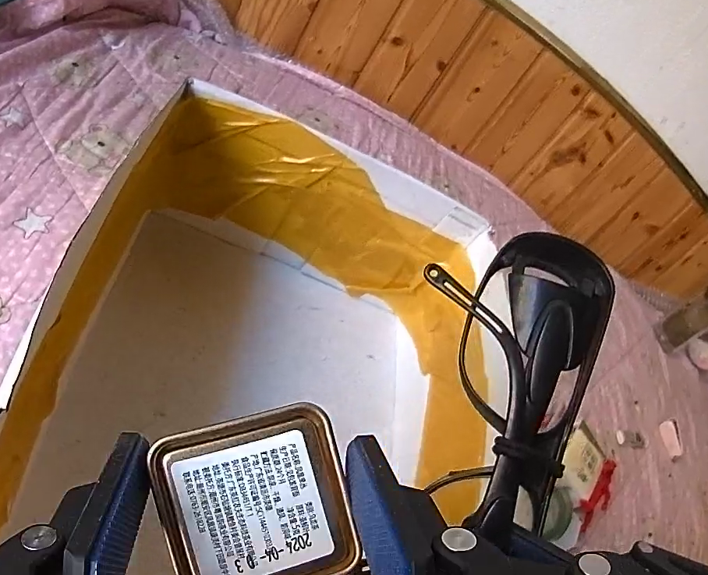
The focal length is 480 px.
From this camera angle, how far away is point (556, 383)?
0.483ft

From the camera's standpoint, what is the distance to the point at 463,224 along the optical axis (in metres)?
0.33

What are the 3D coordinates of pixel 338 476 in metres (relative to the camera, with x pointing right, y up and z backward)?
(-0.003, -0.046, -0.113)

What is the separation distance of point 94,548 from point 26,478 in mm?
180

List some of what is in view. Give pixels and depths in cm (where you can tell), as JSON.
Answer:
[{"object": "glasses", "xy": [535, 335]}, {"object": "gold square tin", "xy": [260, 507], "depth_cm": 10.4}]

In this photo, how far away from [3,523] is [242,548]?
147mm

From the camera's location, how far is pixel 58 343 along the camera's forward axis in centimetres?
18.5

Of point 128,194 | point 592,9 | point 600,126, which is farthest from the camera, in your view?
point 600,126

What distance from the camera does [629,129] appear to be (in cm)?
60.0

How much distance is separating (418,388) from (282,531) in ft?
0.79

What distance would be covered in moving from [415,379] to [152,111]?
1.107 feet

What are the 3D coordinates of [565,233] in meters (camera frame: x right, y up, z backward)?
(0.360, 0.092, -0.752)

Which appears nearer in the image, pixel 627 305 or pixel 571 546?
pixel 571 546

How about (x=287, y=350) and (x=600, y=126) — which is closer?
(x=287, y=350)

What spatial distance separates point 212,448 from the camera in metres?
0.11

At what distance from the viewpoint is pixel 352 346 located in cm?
36.1

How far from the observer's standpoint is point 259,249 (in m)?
0.36

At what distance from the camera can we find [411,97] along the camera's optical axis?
624mm
